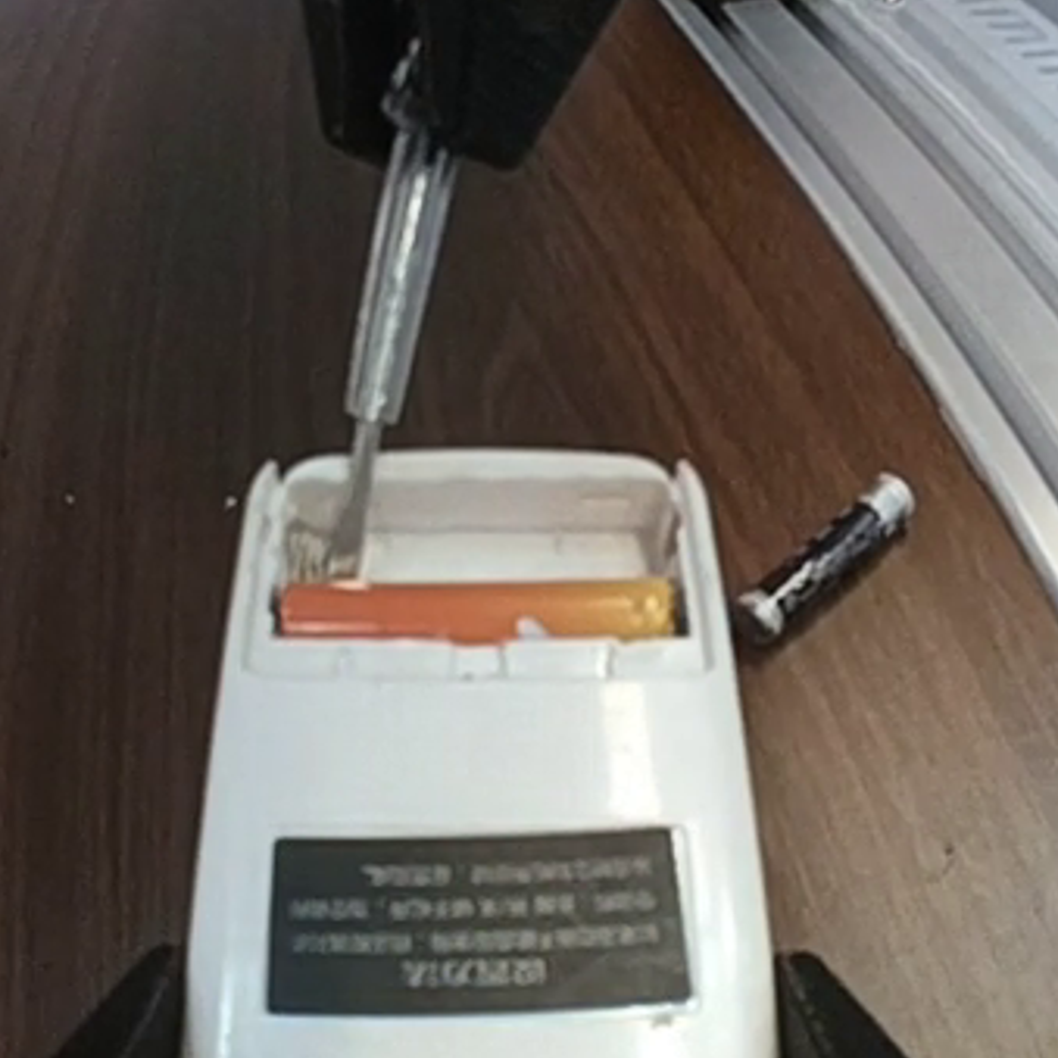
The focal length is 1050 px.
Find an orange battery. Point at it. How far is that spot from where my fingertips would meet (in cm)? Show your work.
Where the fingertips would meet: at (481, 1007), depth ≈ 9.3 cm
Orange battery: at (538, 607), depth ≈ 11.1 cm
Forward = object depth - fingertip depth = 11.1 - 9.3 = 1.8 cm
Right of the fingertips ≈ 0.6 cm
Down from the fingertips ≈ -3.8 cm
Straight-line distance = √(forward² + right² + down²) = √(1.8² + 0.6² + (-3.8)²) = 4.2 cm
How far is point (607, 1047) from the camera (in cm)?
7.8
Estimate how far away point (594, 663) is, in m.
0.10
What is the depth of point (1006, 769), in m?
0.15
